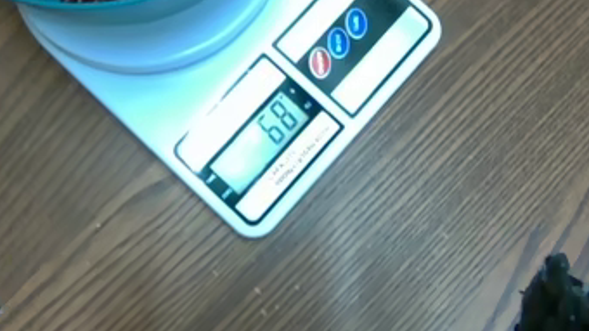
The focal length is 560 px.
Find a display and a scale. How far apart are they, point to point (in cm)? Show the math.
Display: pixel (267, 132), depth ≈ 27.9 cm
Scale: pixel (248, 84), depth ≈ 28.2 cm
Offset across the image ≈ 2.6 cm
Depth offset = 28.2 − 27.9 = 0.3 cm
Straight-line distance = √(offset across the image² + depth offset²) = √(2.6² + 0.3²) = 2.6 cm
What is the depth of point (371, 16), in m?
0.29
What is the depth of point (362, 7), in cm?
29.2
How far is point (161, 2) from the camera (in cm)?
22.4
